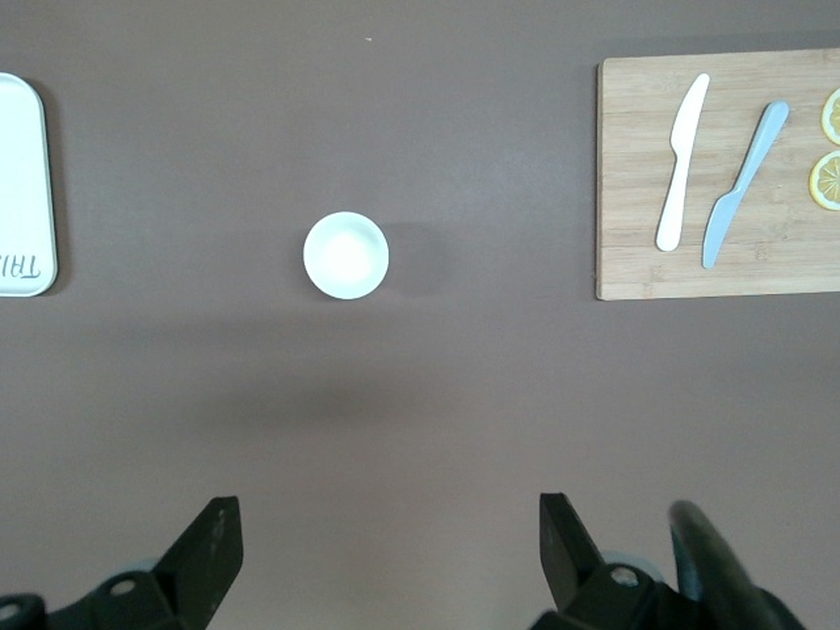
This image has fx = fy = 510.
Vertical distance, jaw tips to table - 380 millimeters
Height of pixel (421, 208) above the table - 0 millimeters
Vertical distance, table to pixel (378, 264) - 54 millimeters
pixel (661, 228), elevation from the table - 15 millimeters
